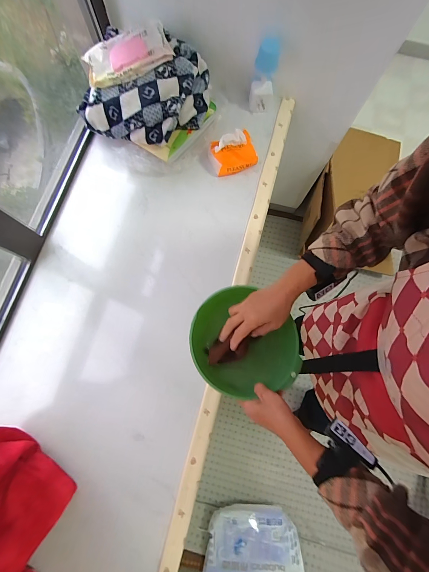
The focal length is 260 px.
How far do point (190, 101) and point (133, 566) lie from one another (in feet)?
3.282

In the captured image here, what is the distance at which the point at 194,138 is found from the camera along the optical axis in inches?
26.01

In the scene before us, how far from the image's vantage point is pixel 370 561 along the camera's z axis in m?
0.276

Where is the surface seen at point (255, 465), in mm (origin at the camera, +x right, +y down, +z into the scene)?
(168, 728, 1055)

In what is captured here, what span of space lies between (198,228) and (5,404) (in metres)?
0.576

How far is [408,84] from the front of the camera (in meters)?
1.393

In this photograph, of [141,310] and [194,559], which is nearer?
[141,310]

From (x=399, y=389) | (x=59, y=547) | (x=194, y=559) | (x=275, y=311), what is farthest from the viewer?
(x=194, y=559)

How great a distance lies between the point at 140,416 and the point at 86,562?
0.273 m

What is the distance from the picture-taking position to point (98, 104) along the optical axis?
0.598 m

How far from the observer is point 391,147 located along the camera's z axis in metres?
1.364

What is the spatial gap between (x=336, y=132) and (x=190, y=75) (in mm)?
490

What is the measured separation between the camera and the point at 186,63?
0.599 meters

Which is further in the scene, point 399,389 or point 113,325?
point 113,325

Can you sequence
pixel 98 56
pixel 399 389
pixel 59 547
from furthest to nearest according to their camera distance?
pixel 98 56 > pixel 59 547 > pixel 399 389

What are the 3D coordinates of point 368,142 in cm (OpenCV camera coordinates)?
(81.1, -75.9, 137.1)

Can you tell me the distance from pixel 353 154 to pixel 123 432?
1.589 metres

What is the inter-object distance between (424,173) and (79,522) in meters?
0.784

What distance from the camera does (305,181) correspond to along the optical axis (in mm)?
1027

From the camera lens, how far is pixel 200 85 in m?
0.629

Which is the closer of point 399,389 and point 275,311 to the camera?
point 399,389

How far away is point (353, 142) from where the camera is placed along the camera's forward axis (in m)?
1.369

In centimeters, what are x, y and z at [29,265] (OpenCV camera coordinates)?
(-44.6, -4.9, 62.7)
